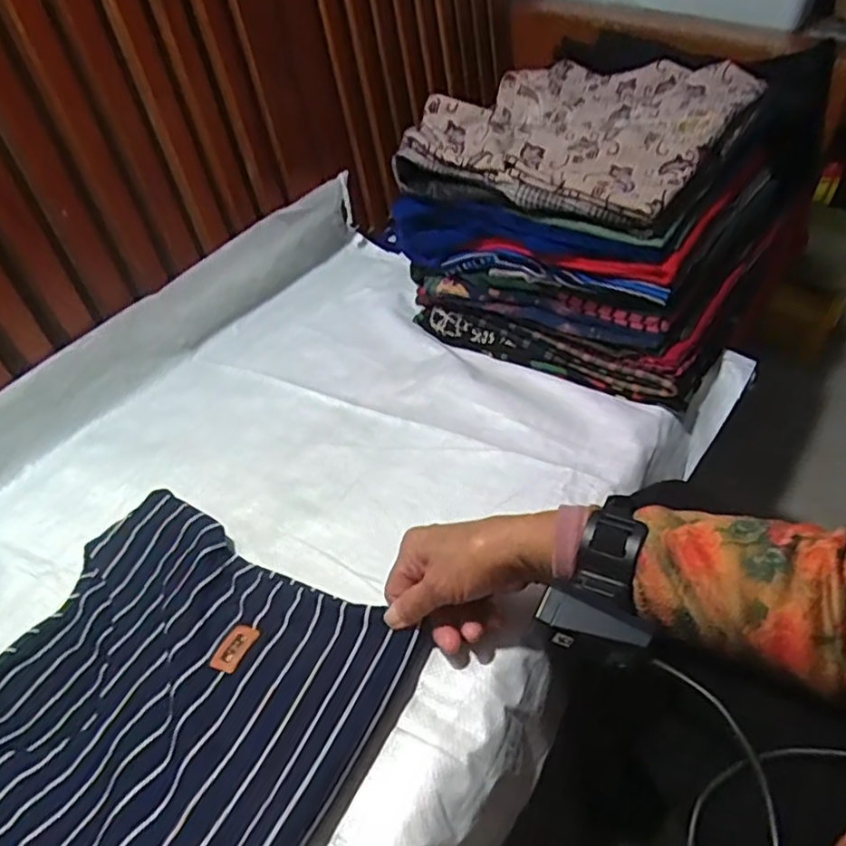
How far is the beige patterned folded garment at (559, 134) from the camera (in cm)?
69.1
